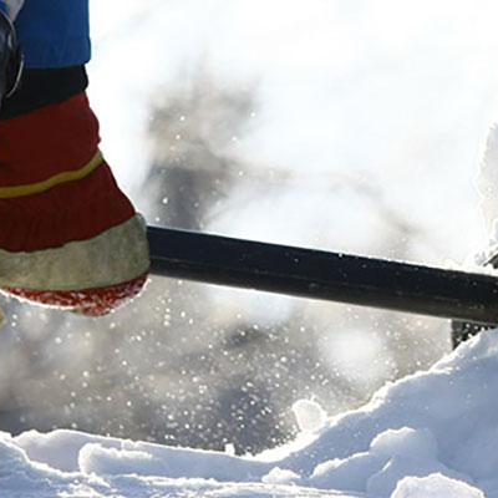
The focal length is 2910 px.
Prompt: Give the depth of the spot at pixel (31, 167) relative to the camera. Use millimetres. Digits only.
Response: 2415

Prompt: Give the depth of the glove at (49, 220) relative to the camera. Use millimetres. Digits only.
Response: 2477

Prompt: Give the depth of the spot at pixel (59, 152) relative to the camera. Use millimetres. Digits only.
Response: 2420

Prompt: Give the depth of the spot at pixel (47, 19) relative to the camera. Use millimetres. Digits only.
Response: 2380

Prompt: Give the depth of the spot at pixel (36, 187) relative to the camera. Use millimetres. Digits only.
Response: 2438

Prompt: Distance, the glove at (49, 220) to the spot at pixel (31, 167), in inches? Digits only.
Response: 3.0

